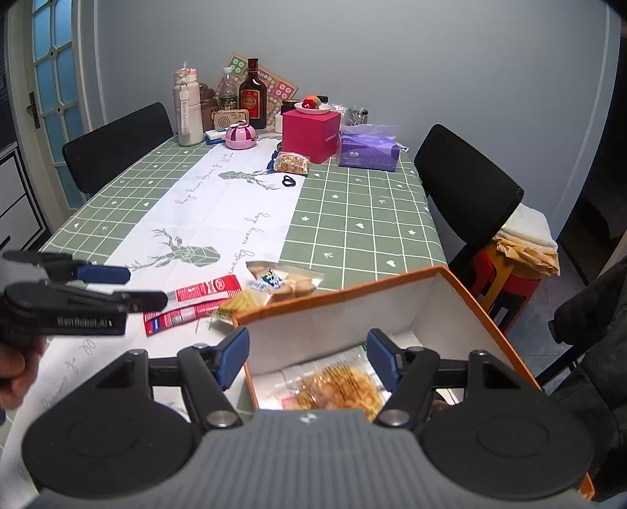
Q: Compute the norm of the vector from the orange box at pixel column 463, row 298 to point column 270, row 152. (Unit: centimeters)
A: 66.8 centimeters.
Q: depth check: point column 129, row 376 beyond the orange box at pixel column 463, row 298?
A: No.
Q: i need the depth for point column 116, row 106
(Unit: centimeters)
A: 93.1 centimeters.
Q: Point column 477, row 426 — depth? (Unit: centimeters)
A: 5.0 centimeters.
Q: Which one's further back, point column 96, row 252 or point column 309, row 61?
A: Point column 309, row 61.
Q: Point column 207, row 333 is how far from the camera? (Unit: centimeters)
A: 34.3 centimeters.
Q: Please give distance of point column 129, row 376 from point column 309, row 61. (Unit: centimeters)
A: 100.9 centimeters.
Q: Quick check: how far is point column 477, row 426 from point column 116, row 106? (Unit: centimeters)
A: 144.0 centimeters.
